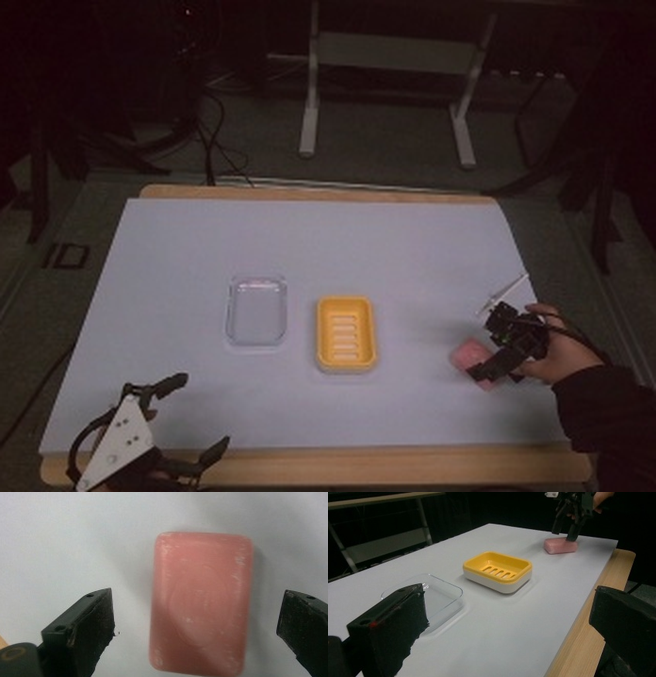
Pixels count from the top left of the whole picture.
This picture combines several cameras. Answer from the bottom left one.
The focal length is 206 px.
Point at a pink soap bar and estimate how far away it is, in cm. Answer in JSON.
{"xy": [200, 603], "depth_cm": 10.8}
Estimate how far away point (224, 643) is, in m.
0.108
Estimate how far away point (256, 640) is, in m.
0.136
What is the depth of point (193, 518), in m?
0.134
